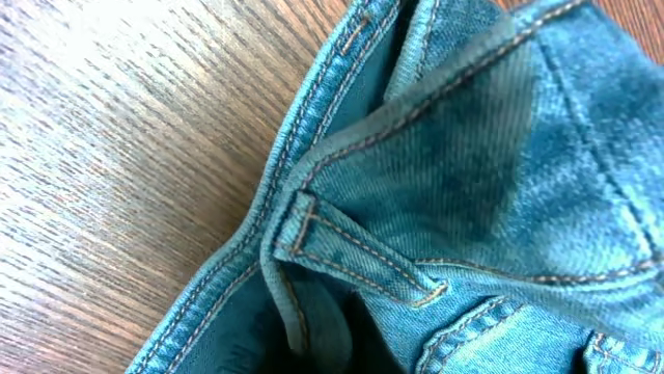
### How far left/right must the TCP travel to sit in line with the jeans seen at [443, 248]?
1.1 inches right

